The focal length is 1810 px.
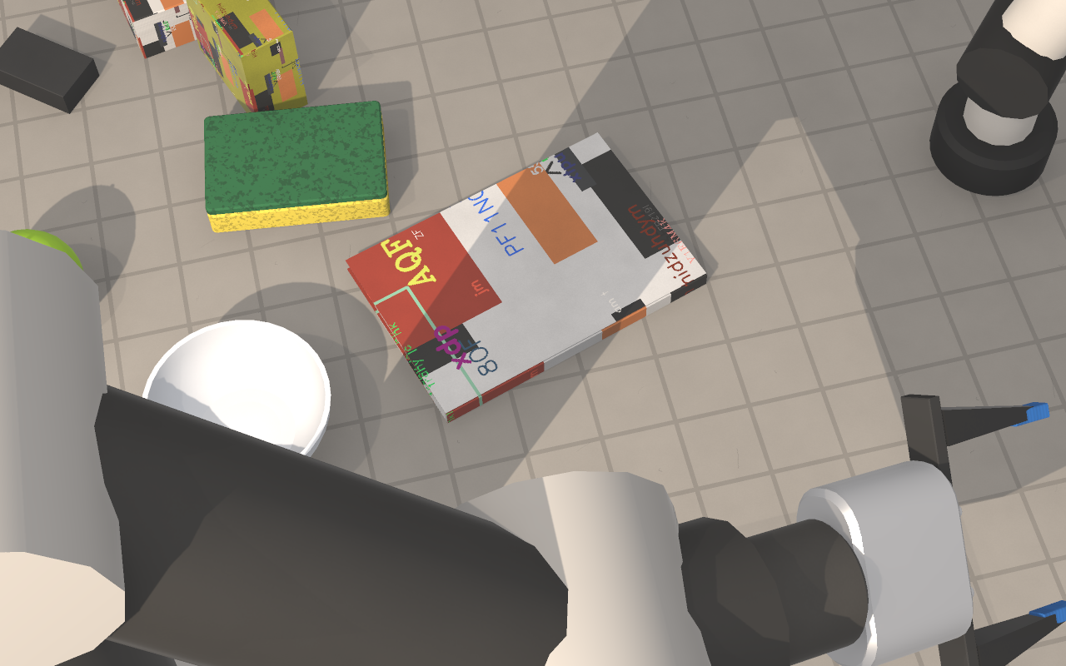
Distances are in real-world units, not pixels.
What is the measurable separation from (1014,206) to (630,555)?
0.542m

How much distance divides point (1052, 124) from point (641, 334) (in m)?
0.279

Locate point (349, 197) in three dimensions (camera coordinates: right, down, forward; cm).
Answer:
(-10.9, -8.1, 107.6)

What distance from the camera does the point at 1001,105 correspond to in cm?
102.9

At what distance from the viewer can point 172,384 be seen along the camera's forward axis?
101.7 cm

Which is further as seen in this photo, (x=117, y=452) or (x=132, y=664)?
(x=132, y=664)

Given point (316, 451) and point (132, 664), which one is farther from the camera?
point (316, 451)

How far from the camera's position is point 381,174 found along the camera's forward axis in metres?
1.083

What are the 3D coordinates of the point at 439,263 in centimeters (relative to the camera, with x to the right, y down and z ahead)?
(-5.6, -4.1, 107.0)

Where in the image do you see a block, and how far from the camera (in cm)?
(46,70), 113.8 cm

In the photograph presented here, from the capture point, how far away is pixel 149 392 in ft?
3.269

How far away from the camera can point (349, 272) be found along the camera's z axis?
108.0 cm

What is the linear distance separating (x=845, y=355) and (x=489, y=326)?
20.7cm

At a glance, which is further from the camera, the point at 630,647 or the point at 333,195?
the point at 333,195

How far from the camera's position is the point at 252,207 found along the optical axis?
1.075 m

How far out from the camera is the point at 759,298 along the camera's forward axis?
1.066m

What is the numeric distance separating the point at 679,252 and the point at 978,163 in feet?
0.608

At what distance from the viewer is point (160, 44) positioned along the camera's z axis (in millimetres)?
1159

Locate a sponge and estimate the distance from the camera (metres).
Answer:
(296, 166), 1.087 metres
